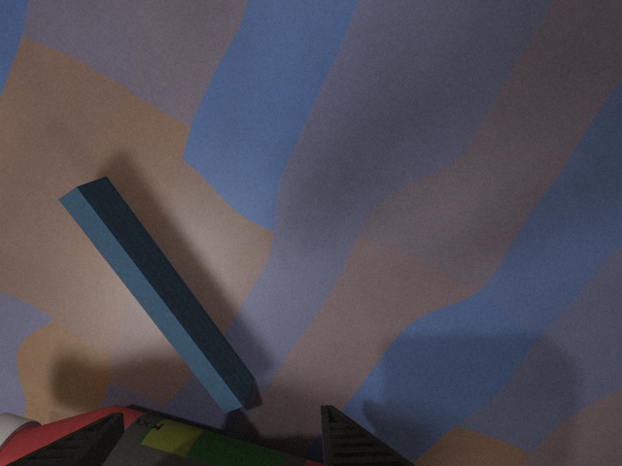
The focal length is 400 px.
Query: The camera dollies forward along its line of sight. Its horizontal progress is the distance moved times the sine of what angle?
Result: approximately 23 deg
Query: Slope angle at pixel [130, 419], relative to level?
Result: approximately 67 deg
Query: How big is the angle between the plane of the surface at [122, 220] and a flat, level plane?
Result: approximately 90 deg
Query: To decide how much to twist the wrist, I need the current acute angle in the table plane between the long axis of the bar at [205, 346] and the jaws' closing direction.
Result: approximately 60 deg
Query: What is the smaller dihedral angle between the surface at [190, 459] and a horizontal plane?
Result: approximately 88 deg
